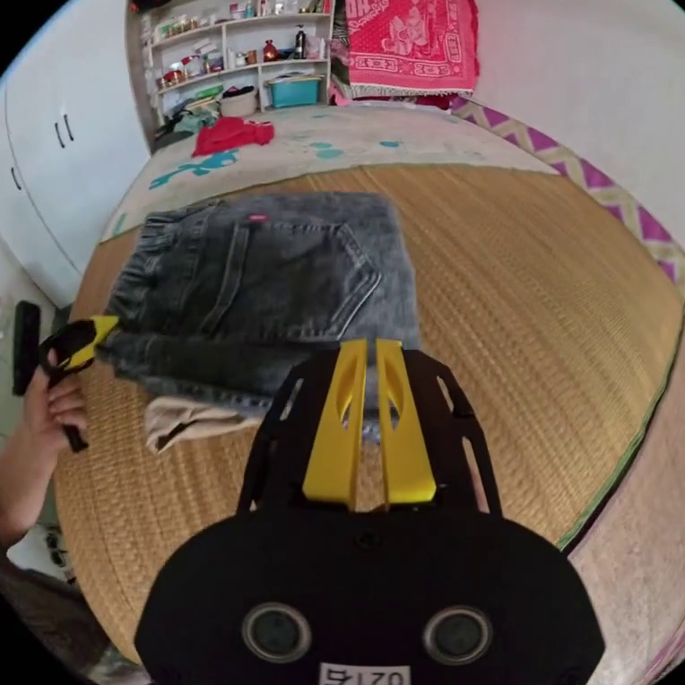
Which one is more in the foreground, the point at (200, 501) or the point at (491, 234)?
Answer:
The point at (200, 501)
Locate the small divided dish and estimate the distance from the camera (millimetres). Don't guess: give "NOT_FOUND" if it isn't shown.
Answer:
NOT_FOUND
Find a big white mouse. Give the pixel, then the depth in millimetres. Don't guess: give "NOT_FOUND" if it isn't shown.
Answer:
NOT_FOUND
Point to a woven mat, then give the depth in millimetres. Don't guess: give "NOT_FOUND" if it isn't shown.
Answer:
(525, 308), 557 millimeters
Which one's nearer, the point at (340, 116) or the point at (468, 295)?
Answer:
The point at (468, 295)
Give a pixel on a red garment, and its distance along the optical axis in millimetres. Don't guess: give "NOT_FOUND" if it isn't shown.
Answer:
(229, 136), 1183 millimeters
